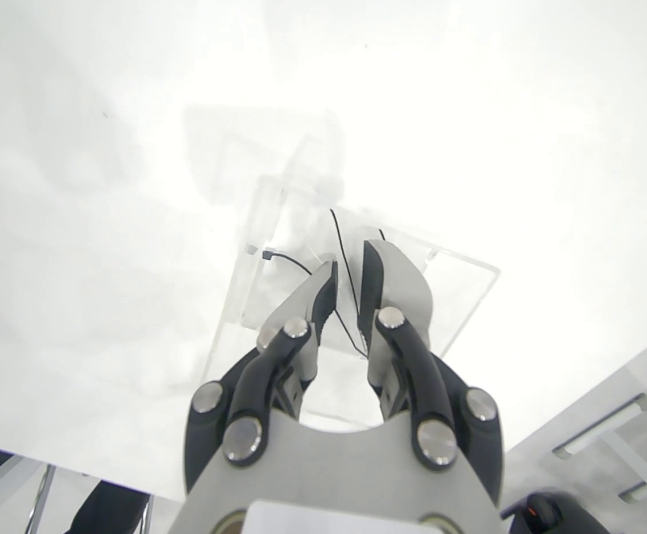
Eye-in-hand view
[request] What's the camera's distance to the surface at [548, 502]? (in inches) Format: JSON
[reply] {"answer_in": 51.3}
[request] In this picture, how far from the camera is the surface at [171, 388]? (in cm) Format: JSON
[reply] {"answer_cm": 16.9}
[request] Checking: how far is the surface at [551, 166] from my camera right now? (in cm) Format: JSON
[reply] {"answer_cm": 11.5}
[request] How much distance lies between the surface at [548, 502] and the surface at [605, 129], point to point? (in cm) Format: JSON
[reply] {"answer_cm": 208.3}
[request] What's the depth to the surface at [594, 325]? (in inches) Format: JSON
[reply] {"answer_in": 5.9}
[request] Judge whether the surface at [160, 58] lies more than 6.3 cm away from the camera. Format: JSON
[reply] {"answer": true}
